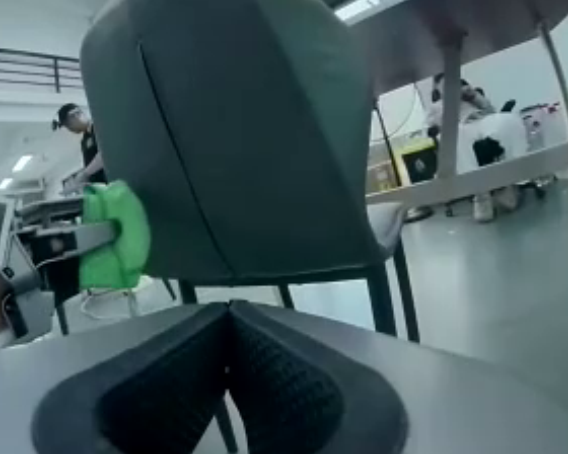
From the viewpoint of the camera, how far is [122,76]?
0.340 meters

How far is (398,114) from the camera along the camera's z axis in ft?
11.077

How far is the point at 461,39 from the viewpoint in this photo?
56.1 cm

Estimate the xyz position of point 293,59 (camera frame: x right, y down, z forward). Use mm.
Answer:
(13, -161, 271)

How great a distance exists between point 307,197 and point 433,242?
174.5 cm

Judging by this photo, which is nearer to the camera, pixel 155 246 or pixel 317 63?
pixel 317 63

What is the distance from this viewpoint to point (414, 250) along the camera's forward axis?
5.932 feet

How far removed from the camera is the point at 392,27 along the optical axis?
0.437 metres

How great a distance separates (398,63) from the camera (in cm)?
64.3

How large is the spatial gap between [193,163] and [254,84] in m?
0.127

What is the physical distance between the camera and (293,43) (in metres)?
0.271

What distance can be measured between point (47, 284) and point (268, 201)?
0.842 feet

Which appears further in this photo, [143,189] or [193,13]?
[143,189]

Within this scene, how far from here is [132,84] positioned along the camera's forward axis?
0.340 metres

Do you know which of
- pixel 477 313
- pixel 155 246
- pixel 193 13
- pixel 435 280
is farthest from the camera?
pixel 435 280

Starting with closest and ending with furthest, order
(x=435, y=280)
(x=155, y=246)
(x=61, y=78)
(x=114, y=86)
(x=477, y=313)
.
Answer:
(x=114, y=86)
(x=155, y=246)
(x=477, y=313)
(x=435, y=280)
(x=61, y=78)

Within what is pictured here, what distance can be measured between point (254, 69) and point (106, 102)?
0.248 metres

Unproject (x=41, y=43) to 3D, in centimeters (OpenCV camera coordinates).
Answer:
(-418.8, -304.1, 363.7)

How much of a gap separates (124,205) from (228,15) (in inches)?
9.99

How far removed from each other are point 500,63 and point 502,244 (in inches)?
88.09

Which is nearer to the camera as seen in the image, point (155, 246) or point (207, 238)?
point (207, 238)

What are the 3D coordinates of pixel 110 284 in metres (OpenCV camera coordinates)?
(-0.195, 0.075, 0.324)

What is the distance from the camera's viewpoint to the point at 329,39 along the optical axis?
28.8cm
